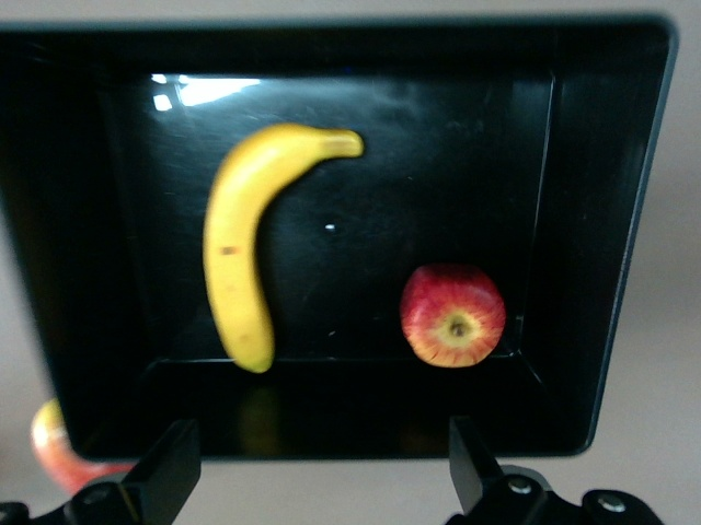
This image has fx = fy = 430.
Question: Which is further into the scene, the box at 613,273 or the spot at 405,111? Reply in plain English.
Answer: The spot at 405,111 sits farther back.

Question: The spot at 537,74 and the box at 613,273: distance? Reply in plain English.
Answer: It's about 14.2 cm.

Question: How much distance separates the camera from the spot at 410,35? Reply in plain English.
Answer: Approximately 19.9 cm.

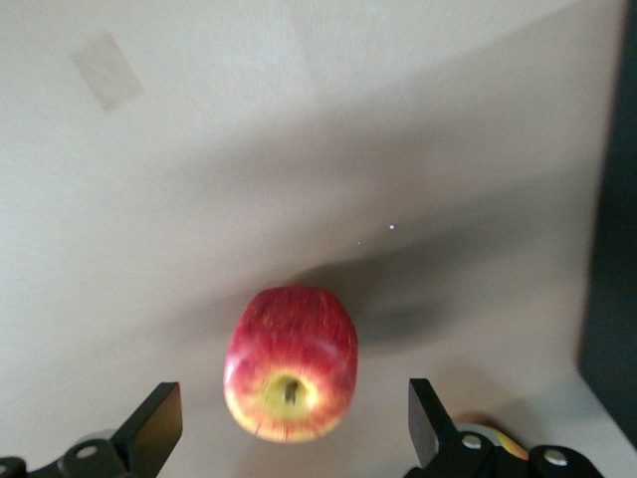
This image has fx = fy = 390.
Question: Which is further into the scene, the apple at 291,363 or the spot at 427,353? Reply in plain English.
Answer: The spot at 427,353 sits farther back.

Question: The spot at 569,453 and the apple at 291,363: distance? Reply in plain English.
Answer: It's about 10.5 cm.

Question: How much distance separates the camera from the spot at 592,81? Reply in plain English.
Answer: Approximately 18.5 cm.

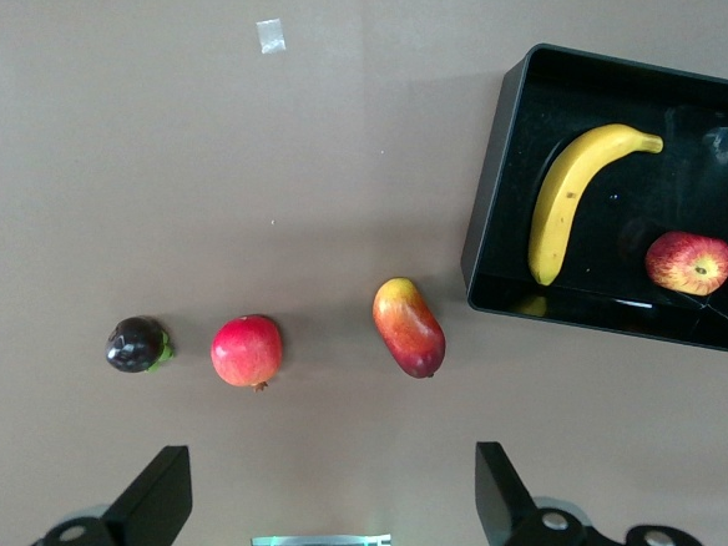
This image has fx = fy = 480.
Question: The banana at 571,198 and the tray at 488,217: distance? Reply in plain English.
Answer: It's about 11.6 cm.

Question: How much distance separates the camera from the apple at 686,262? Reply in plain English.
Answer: Approximately 48.7 cm.

